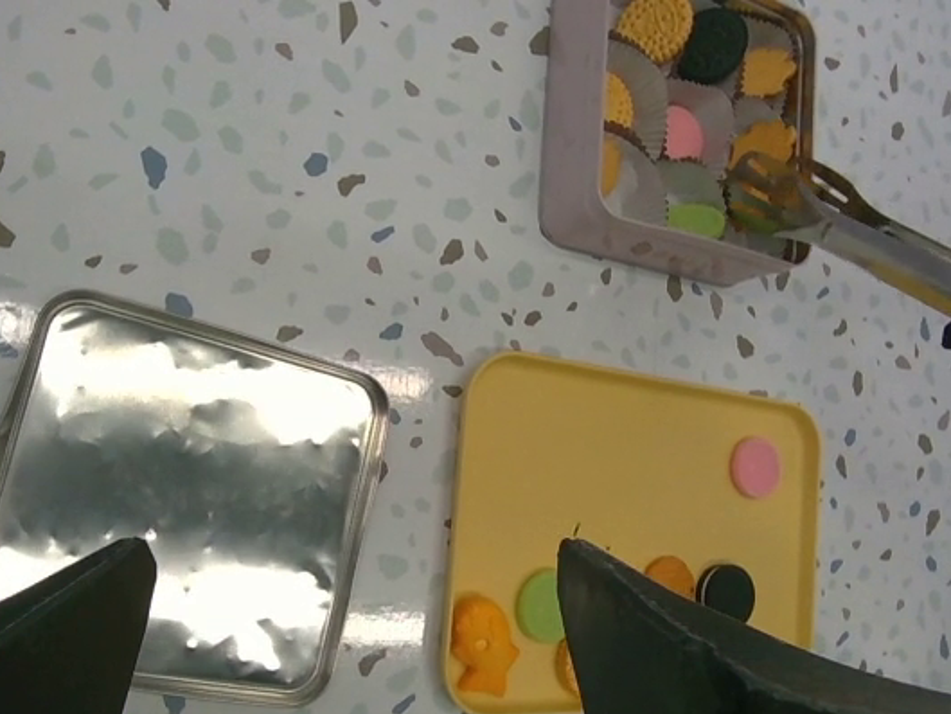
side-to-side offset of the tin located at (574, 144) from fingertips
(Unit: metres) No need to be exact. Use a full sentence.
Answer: Relative to the jaws, the side-to-side position of the tin located at (574, 144) is 0.12 m to the right.
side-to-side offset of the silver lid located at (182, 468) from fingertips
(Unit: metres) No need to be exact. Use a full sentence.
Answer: Relative to the jaws, the side-to-side position of the silver lid located at (182, 468) is 0.10 m to the left.
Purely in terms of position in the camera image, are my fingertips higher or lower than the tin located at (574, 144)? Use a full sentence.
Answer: In the camera image, the fingertips appear lower than the tin located at (574, 144).
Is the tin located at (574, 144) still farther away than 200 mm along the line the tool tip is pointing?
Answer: Yes
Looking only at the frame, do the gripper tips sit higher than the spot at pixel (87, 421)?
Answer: No.
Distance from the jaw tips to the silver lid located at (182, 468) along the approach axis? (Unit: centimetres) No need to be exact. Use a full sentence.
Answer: Measured along the approach axis, the fingertips are short of the silver lid located at (182, 468) by 15 cm.
